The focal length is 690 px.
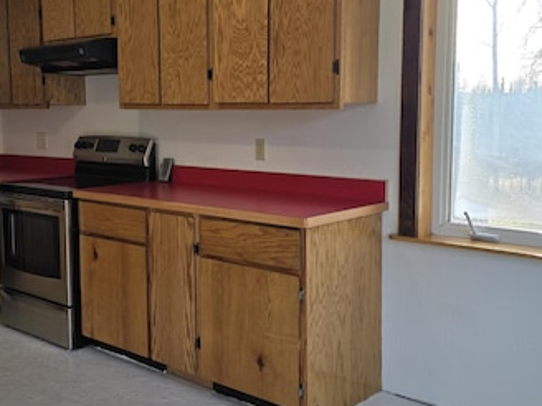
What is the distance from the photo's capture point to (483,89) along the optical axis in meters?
2.89

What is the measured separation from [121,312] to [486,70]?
2075 millimetres

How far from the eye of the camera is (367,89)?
9.92 feet

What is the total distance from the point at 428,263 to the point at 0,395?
2.03m

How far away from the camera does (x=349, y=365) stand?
303cm

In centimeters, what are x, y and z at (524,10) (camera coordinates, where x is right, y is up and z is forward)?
(99, 75, 274)

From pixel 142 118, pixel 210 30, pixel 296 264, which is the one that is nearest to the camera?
pixel 296 264

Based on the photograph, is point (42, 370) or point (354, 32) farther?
point (42, 370)

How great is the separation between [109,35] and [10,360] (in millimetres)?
1840

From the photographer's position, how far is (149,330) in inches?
133

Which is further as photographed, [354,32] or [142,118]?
[142,118]

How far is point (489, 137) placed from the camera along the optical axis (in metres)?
2.89

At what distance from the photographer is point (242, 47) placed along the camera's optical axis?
312cm

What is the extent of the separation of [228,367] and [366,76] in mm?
1406

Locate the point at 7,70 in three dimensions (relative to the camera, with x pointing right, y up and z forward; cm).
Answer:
(-177, 89, 453)

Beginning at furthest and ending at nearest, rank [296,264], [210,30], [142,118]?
[142,118] > [210,30] > [296,264]

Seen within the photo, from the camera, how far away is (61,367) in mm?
3503

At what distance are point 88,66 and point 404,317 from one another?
230 cm

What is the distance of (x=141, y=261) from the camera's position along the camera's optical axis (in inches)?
132

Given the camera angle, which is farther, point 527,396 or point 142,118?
point 142,118

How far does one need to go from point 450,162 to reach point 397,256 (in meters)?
0.48

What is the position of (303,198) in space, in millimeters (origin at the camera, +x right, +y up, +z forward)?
(149, 21, 3273)

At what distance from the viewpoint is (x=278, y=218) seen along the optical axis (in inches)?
109
